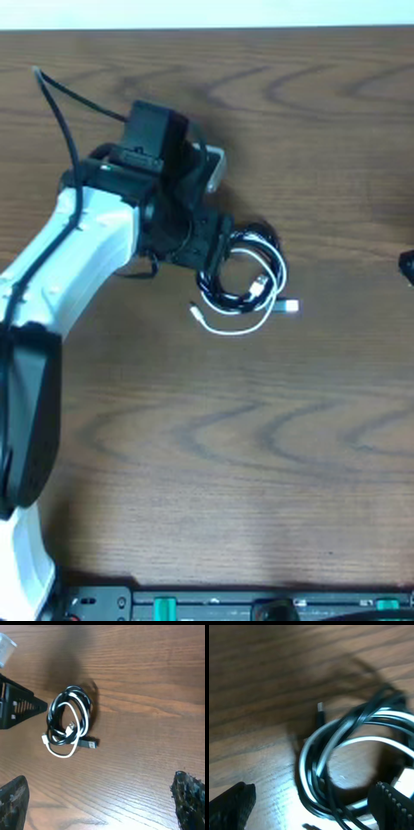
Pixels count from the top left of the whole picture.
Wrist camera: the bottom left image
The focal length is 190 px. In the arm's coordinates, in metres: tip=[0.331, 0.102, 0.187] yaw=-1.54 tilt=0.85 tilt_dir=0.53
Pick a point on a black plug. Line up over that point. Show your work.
Black plug: pixel (93, 743)
Spot straight below the gripper: (163, 787)
Offset right in the picture ~ -0.107 m
Offset up in the picture ~ 0.070 m
Picture right, in the arm's axes = (cos(yaw), sin(yaw)) = (cos(-1.54), sin(-1.54)) = (0.031, -1.000)
Picture up, in the arm's axes = (-sin(yaw), cos(yaw)) = (1.000, 0.031)
Move = offset right * picture right + offset up * picture up = -0.107 * (0.031, -1.000) + 0.070 * (1.000, 0.031) = (0.067, 0.109) m
Target = tip + move = (0.331, 0.102) + (0.067, 0.109) = (0.398, 0.211) m
Length of the move = sqrt(0.067**2 + 0.109**2) = 0.128 m
Lined up to begin with (within 0.02 m)? 0.128 >= 0.02, so no
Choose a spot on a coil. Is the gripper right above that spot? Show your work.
Coil: pixel (66, 724)
Spot straight below the gripper: (163, 787)
Offset right in the picture ~ -0.173 m
Offset up in the picture ~ 0.117 m
Picture right, in the arm's axes = (cos(yaw), sin(yaw)) = (cos(-1.54), sin(-1.54)) = (0.031, -1.000)
Picture up, in the arm's axes = (-sin(yaw), cos(yaw)) = (1.000, 0.031)
Move = offset right * picture right + offset up * picture up = -0.173 * (0.031, -1.000) + 0.117 * (1.000, 0.031) = (0.112, 0.177) m
Target = tip + move = (0.331, 0.102) + (0.112, 0.177) = (0.443, 0.279) m
Length of the move = sqrt(0.112**2 + 0.177**2) = 0.209 m
Lined up (within 0.02 m)? 0.209 >= 0.02, so no
